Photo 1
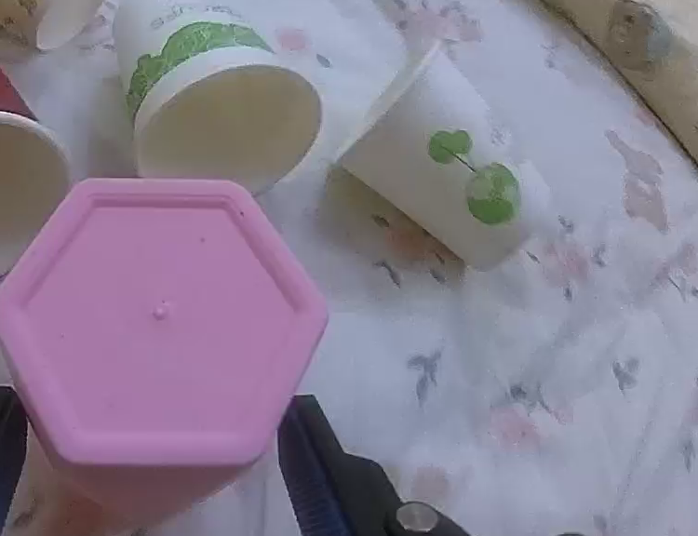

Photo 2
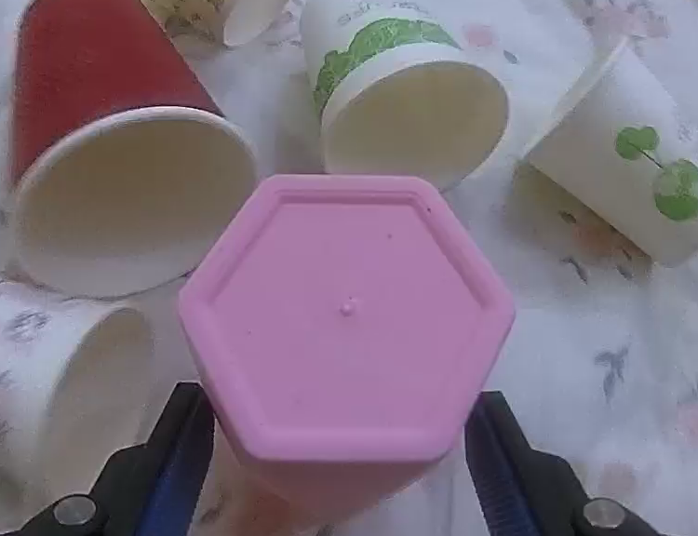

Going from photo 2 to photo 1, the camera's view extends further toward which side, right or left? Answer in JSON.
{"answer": "right"}

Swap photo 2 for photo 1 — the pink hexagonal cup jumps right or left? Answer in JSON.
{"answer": "left"}

